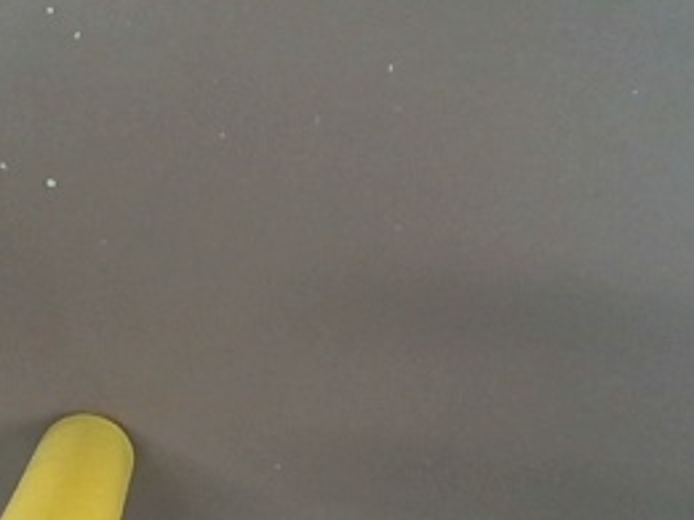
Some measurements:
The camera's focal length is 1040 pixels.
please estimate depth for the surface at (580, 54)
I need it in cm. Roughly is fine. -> 48 cm.
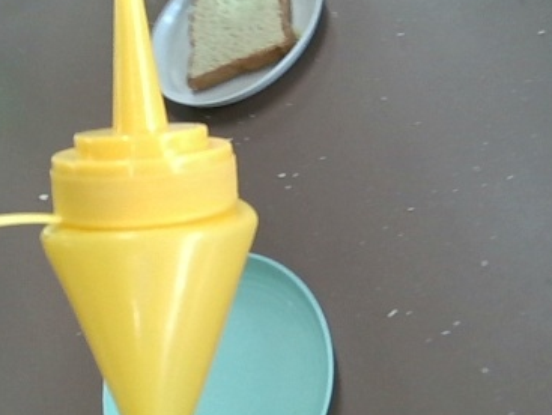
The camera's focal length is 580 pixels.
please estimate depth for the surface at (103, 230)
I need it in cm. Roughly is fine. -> 11 cm.
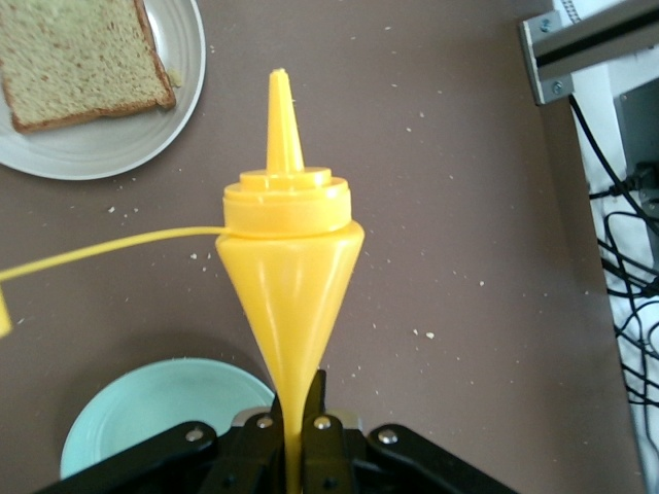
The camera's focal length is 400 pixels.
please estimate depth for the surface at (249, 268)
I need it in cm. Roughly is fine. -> 11 cm.
